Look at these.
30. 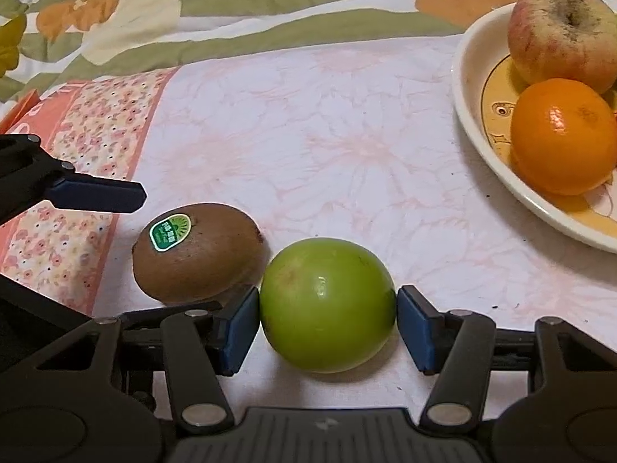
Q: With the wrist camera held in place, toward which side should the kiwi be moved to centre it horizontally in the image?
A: right
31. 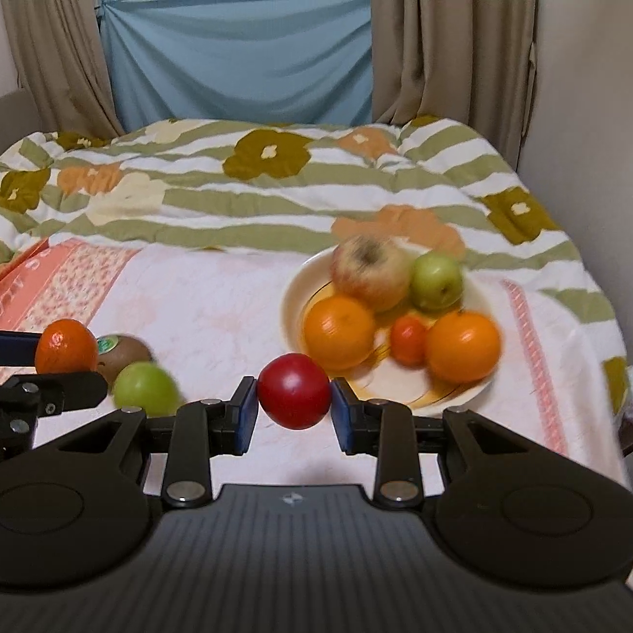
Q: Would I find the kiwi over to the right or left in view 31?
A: left
